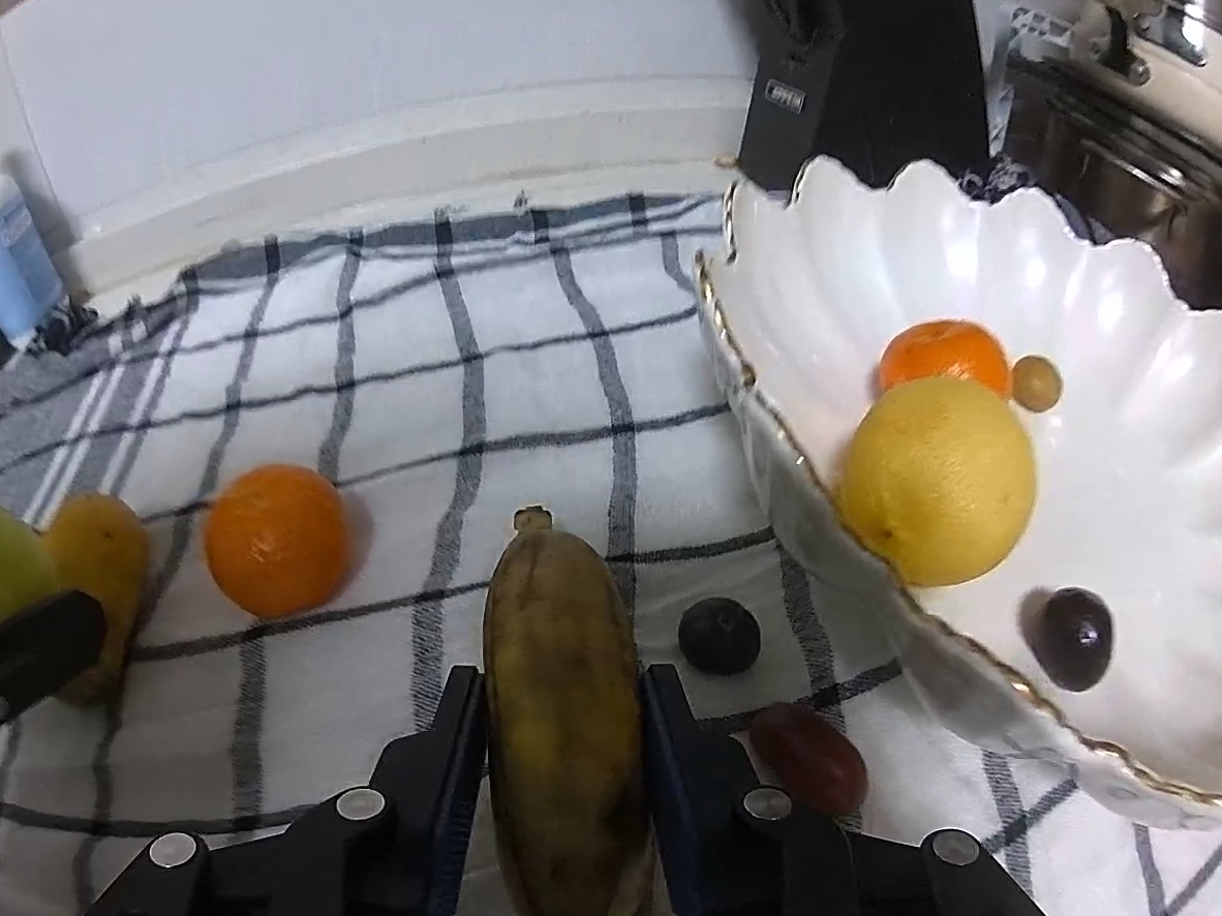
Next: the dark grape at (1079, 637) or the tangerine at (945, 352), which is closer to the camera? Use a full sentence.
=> Of the dark grape at (1079, 637) and the tangerine at (945, 352), nearest the camera position is the dark grape.
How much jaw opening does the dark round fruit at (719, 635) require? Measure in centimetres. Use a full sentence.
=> The width across the dark round fruit at (719, 635) works out to 2 cm.
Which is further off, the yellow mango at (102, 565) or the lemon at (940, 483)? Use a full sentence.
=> Comparing the yellow mango at (102, 565) with the lemon at (940, 483), the object at greater depth is the yellow mango.
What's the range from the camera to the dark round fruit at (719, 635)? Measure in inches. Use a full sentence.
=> The camera is separated from the dark round fruit at (719, 635) by 6 in.
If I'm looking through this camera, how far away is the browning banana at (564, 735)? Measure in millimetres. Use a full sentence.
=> The browning banana at (564, 735) appears at a camera distance of 99 mm.
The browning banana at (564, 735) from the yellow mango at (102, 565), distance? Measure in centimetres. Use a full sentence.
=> A string stretched from the browning banana at (564, 735) to the yellow mango at (102, 565) would measure 16 cm.
